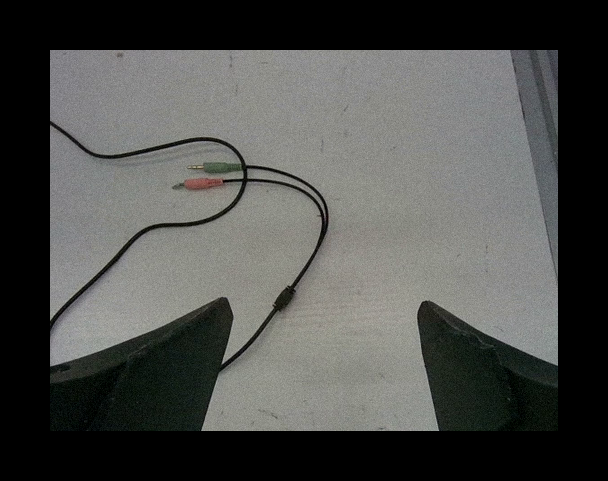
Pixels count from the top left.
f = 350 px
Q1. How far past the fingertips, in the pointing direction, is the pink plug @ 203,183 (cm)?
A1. 16.8 centimetres

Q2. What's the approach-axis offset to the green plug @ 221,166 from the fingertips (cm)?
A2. 18.3 centimetres

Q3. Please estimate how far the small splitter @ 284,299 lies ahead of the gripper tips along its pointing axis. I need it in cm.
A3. 7.4 centimetres

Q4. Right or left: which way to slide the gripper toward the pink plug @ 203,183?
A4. left

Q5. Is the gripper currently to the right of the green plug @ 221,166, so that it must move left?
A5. yes

